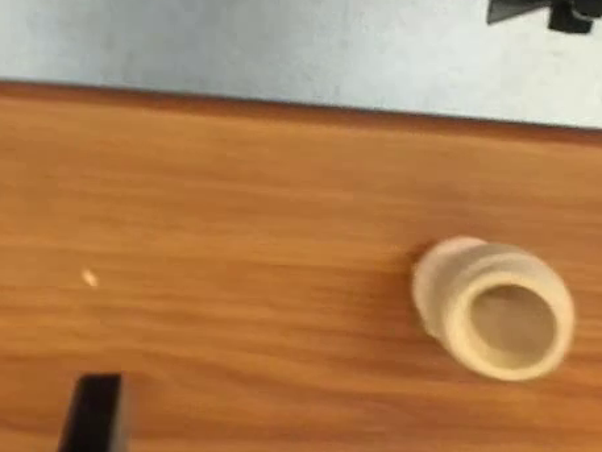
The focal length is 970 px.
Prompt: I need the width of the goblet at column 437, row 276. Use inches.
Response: 2.0in

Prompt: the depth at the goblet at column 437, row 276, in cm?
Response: 39.8cm

